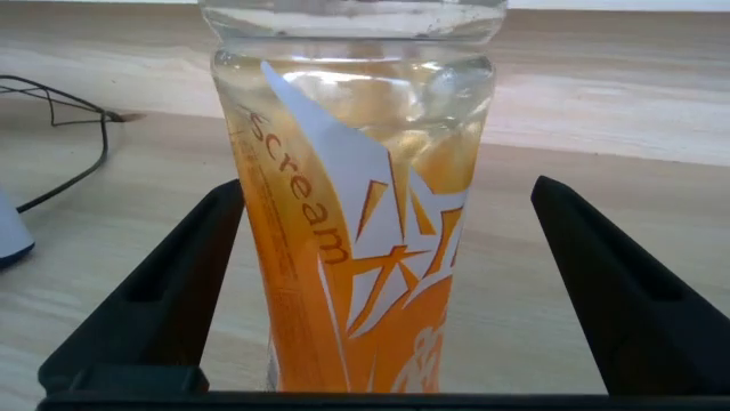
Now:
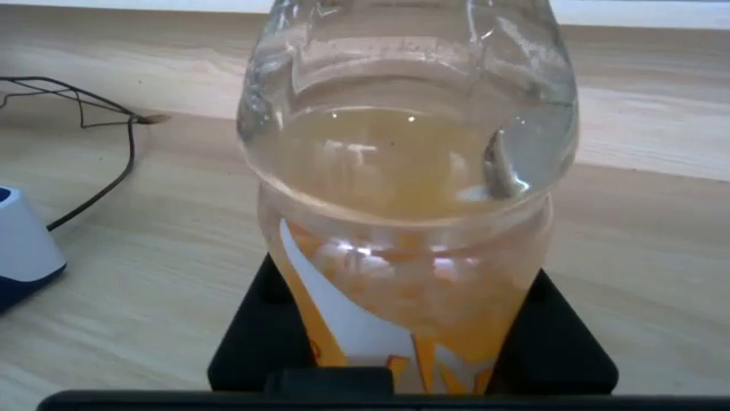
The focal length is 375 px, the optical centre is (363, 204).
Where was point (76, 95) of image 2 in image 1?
[47, 94]
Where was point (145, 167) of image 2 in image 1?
[118, 159]
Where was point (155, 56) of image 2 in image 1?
[130, 55]
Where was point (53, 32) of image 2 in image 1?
[23, 32]
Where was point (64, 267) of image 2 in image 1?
[32, 246]
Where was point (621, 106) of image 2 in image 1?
[579, 93]
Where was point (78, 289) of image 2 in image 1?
[47, 267]
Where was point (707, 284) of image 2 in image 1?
[660, 246]
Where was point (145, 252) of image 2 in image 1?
[118, 233]
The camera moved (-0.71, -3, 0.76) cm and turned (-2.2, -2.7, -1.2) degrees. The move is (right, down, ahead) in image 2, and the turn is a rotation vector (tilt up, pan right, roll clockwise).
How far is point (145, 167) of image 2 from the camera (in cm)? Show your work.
Same point in image 1: (118, 159)
Lens distortion: small
Corrected for the turn = (118, 159) rotated by (2.2, 2.7, 1.2) degrees = (142, 141)
Parallax in y = 141 - 167 = -26 px
Pixels from centre = 141 - 204 = -63 px
Depth = (focal length × move down - pixels from centre × move ahead) / parallax = (375 × (-3) - (-63) × 0.76) / (-26) = (-1125 - (-47.88)) / (-26) = -1077.12 / (-26) = 41.4 cm
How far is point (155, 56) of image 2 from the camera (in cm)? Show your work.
Same point in image 1: (130, 55)
Lens distortion: small
Corrected for the turn = (130, 55) rotated by (2.2, 2.7, 1.2) degrees = (154, 38)
Parallax in y = 38 - 56 = -18 px
Pixels from centre = 38 - 204 = -166 px
Depth = (focal length × move down - pixels from centre × move ahead) / parallax = (375 × (-3) - (-166) × 0.76) / (-18) = (-1125 - (-126.16)) / (-18) = -998.84 / (-18) = 55.5 cm
